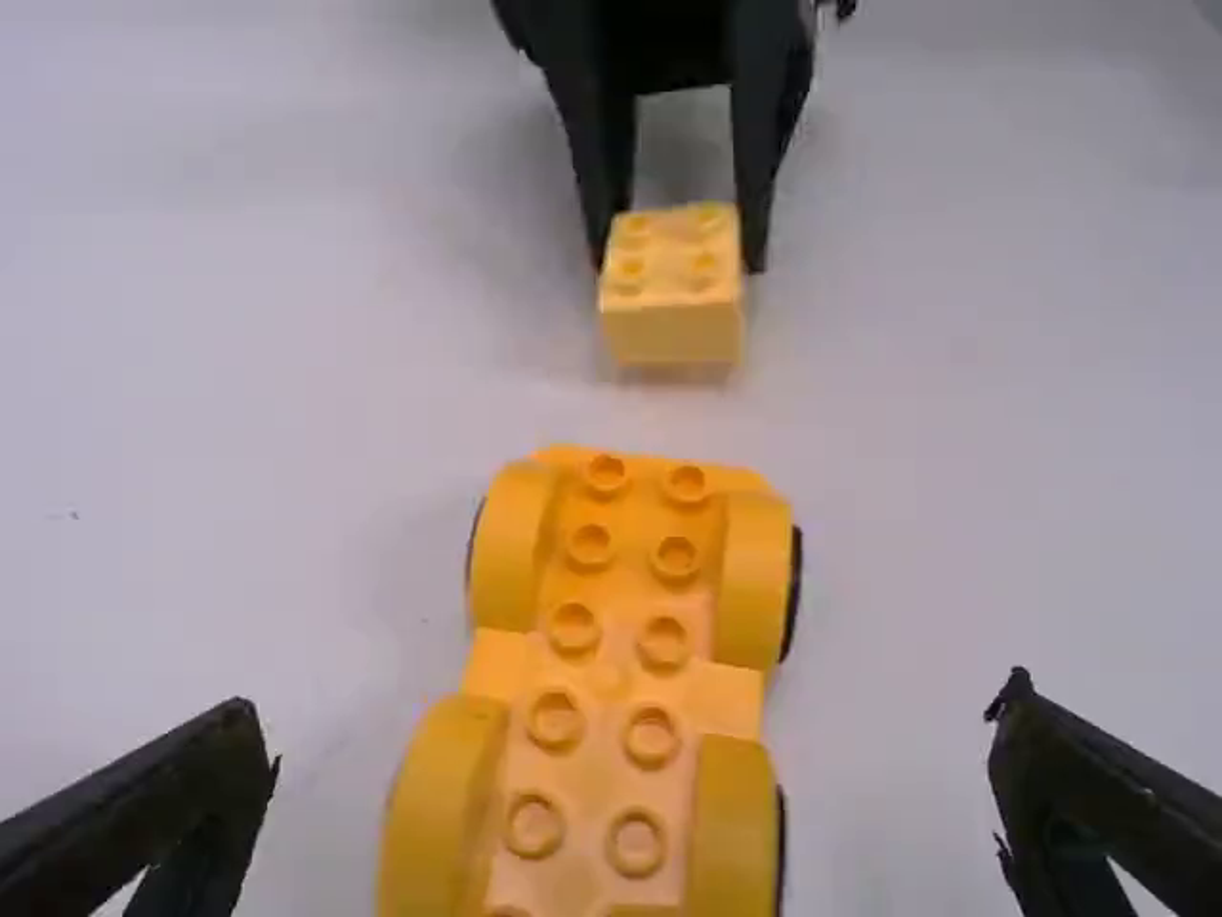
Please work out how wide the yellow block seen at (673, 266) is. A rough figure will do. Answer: The yellow block seen at (673, 266) is roughly 0.03 m across.
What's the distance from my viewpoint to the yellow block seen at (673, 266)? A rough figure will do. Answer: In camera coordinates, the yellow block seen at (673, 266) has a depth of 0.17 m.
